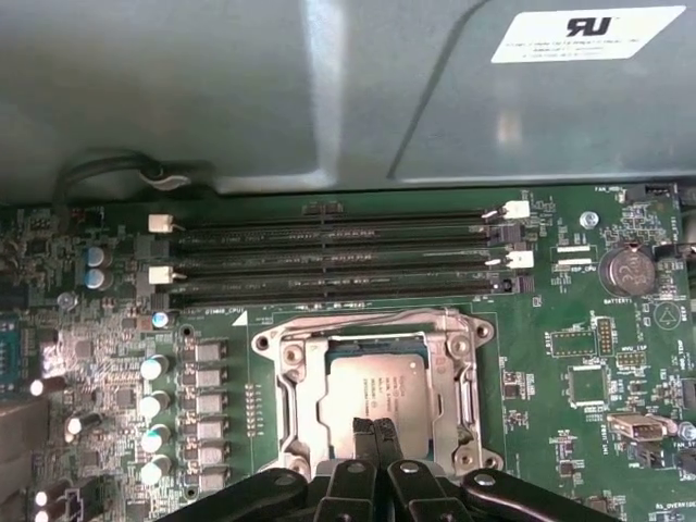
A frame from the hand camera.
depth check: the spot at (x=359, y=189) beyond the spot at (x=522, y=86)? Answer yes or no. yes
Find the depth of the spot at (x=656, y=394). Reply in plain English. The camera sees the spot at (x=656, y=394) at a depth of 18.7 cm.
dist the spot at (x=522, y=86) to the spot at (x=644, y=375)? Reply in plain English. The real-world distance between the spot at (x=522, y=86) and the spot at (x=644, y=375) is approximately 15.3 cm.
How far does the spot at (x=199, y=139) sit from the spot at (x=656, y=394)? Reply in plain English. The actual distance between the spot at (x=656, y=394) and the spot at (x=199, y=139) is close to 21.3 cm.
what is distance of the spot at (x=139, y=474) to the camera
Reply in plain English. The distance from the camera to the spot at (x=139, y=474) is 17.6 cm.
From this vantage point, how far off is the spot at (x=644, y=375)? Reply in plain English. Measured from the camera, the spot at (x=644, y=375) is 18.7 cm away.
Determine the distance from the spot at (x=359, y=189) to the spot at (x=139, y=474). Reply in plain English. The spot at (x=359, y=189) and the spot at (x=139, y=474) sit about 15.1 cm from each other.
